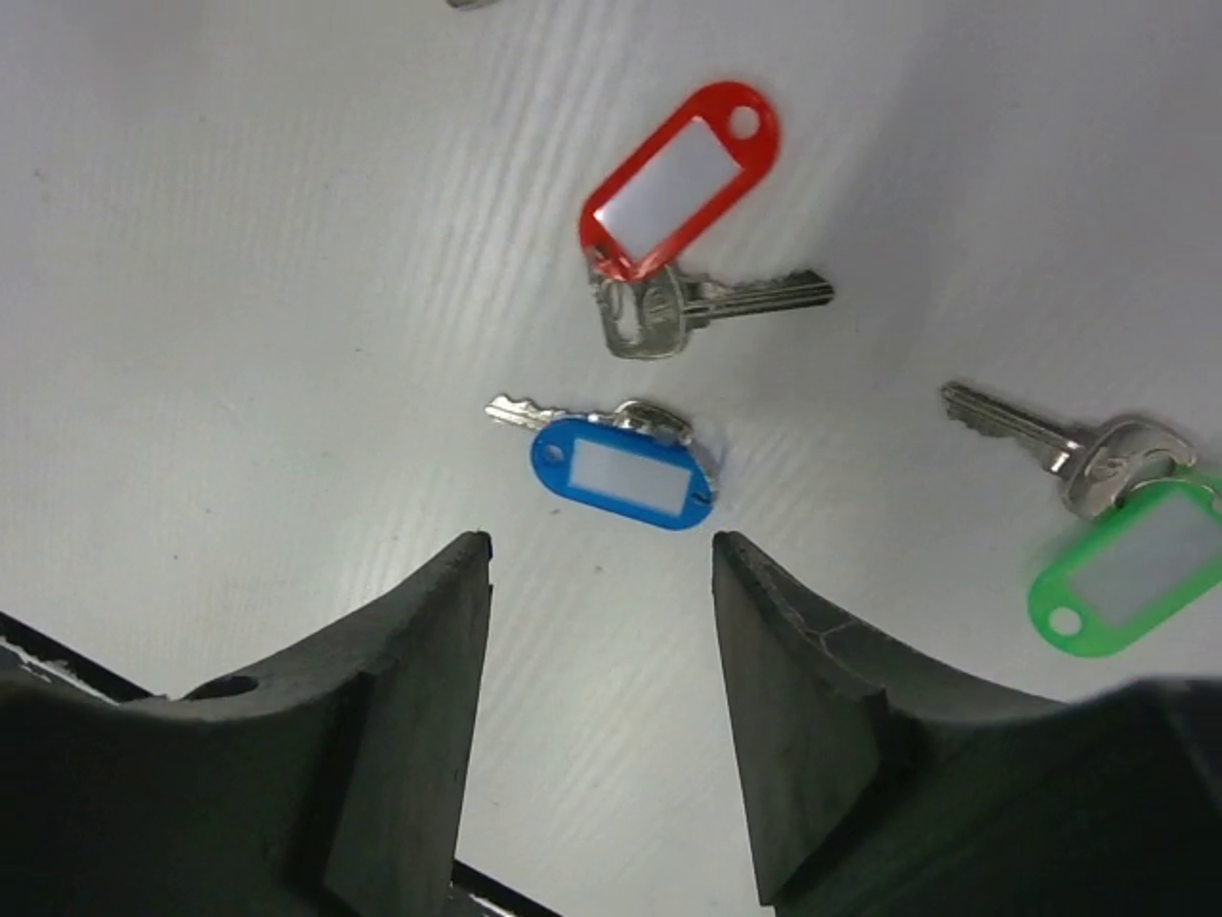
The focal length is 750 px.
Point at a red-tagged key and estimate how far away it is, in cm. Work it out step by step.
Pixel: (715, 148)
Edge pixels: (595, 264), (765, 99)
Apparent size = √((765 − 595)² + (264 − 99)²) = 237 px
Real size ≈ 4.8 cm
Distance from the camera = focal length × real size / apparent size = 750 × 4.8 / 237 = 15.2 cm
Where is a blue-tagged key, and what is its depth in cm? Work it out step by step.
Pixel: (634, 463)
Edge pixels: (487, 414), (714, 484)
Apparent size = √((714 − 487)² + (484 − 414)²) = 238 px
Real size ≈ 6.2 cm
Distance from the camera = focal length × real size / apparent size = 750 × 6.2 / 238 = 19.5 cm
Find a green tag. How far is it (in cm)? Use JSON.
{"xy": [1148, 558], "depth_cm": 15.8}
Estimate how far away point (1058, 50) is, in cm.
13.2
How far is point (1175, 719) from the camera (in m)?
0.033
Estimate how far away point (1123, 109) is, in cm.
13.3
